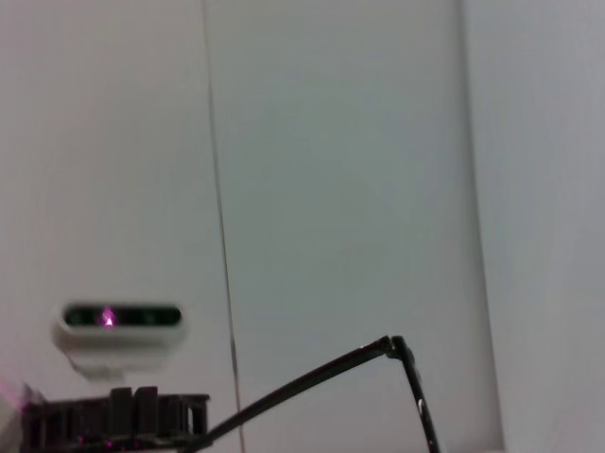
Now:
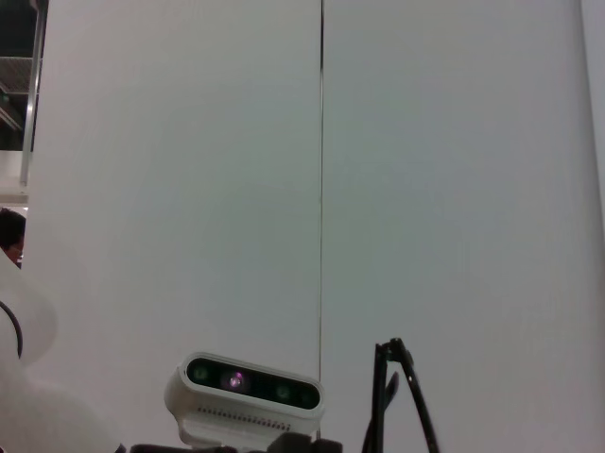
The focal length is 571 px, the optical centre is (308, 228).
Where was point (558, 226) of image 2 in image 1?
[430, 132]
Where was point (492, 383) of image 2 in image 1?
[383, 277]
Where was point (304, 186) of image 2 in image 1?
[194, 115]
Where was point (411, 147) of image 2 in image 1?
[294, 67]
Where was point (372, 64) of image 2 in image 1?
out of view
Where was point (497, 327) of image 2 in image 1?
[384, 228]
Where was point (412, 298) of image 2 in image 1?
[308, 212]
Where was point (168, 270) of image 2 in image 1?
[67, 213]
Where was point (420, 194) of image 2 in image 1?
[307, 113]
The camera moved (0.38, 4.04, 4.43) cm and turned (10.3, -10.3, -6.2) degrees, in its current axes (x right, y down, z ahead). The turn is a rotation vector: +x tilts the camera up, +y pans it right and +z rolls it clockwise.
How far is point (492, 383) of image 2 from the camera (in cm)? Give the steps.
In image 1: (383, 277)
Lens distortion: small
Corrected for the turn = (383, 277) rotated by (-10.3, 10.3, 6.2) degrees = (484, 402)
Parallax in y = 402 - 383 = 19 px
Pixels from centre = 402 - 228 = 174 px
Depth = (focal length × move down - pixels from centre × move ahead) / parallax = (571 × 4.04 - 174 × 4.43) / 19 = (2306.84 - 770.82) / 19 = 1536.02 / 19 = 80.8 cm
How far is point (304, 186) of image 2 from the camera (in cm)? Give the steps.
In image 1: (194, 115)
Lens distortion: small
Corrected for the turn = (194, 115) rotated by (-10.3, 10.3, 6.2) degrees = (306, 215)
Parallax in y = 215 - 186 = 29 px
Pixels from centre = 215 - 228 = -13 px
Depth = (focal length × move down - pixels from centre × move ahead) / parallax = (571 × 4.04 - (-13) × 4.43) / 29 = (2306.84 - (-57.59)) / 29 = 2364.43 / 29 = 81.5 cm
